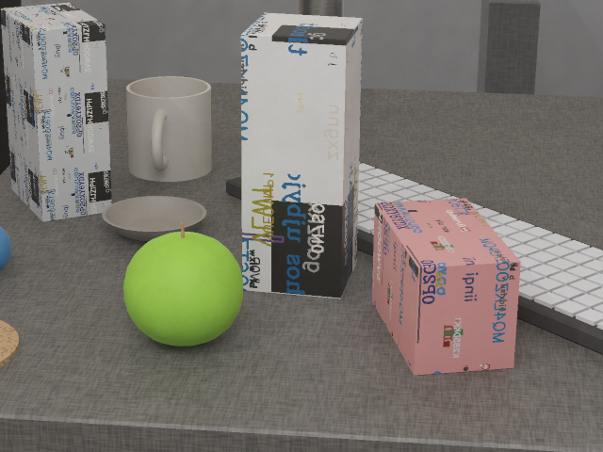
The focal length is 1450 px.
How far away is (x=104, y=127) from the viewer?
3.985ft

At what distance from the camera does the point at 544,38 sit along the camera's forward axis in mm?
4036

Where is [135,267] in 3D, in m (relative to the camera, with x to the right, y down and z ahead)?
(-0.111, 0.028, 0.971)

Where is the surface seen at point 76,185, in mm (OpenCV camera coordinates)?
(-189, -34, 1221)

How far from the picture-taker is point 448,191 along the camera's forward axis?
130.2cm

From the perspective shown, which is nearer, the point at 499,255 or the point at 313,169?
the point at 499,255

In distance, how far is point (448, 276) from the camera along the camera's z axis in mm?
935

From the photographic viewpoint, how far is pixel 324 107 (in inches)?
40.30

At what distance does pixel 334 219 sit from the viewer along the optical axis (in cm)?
105.2

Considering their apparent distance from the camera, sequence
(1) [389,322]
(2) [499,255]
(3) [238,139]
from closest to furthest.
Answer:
1. (2) [499,255]
2. (1) [389,322]
3. (3) [238,139]

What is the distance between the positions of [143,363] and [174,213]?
0.889 feet

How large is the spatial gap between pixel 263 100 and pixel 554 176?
1.347 ft

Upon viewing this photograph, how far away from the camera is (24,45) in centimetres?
118.7

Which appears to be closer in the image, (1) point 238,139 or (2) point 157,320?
(2) point 157,320

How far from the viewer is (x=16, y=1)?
3.96m

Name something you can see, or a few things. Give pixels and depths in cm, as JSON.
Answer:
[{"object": "mug", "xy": [169, 128], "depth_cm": 130.2}]

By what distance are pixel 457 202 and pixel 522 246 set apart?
112 millimetres

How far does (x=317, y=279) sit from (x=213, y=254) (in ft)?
0.41
